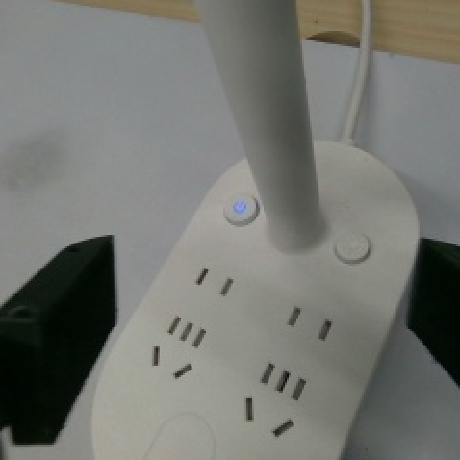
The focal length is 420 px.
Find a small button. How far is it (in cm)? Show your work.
Location: (353, 243)
Opposite edges: (335, 247), (370, 247)
Apparent span = 370 - 335 = 35 px
Real span ≈ 1.4 cm
Distance = focal length * real span / apparent span = 420 * 1.4 / 35 = 16.8 cm
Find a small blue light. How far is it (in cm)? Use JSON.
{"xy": [239, 206], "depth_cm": 19.7}
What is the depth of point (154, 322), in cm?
18.3
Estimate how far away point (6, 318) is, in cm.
6.6
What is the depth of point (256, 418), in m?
0.15
